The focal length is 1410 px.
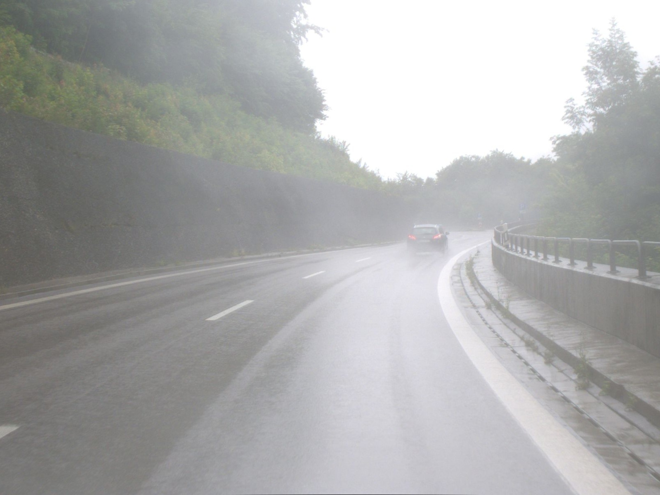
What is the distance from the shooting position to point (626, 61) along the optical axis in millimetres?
53940

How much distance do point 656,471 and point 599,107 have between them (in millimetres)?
44689

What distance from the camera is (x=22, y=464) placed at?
357 inches

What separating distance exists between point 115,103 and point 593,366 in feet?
154

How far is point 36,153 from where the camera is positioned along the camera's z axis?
36.2 m

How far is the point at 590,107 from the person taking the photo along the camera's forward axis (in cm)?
5241

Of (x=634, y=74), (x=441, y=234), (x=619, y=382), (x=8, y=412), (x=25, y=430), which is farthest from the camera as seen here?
(x=441, y=234)

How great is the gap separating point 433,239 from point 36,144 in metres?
31.2

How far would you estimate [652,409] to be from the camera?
11191 millimetres

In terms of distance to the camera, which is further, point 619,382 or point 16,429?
point 619,382

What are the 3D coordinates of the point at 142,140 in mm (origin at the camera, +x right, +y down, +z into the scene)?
(-7551, -4311, 57090)

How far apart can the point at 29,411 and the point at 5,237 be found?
20164 mm

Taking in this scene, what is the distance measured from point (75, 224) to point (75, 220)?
0.94 ft

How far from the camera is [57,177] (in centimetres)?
3719

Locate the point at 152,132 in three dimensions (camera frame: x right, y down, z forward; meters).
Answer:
(-7.10, -4.59, 56.64)

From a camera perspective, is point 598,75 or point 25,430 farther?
point 598,75

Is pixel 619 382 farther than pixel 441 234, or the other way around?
pixel 441 234

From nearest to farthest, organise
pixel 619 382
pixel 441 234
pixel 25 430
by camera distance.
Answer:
pixel 25 430 < pixel 619 382 < pixel 441 234

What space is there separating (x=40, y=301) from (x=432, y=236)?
39.8m

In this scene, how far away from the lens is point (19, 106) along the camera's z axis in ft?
121

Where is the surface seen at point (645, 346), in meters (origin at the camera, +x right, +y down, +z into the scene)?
(3.36, 1.05, 15.04)

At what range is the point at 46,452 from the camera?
371 inches

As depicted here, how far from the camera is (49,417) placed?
1102cm
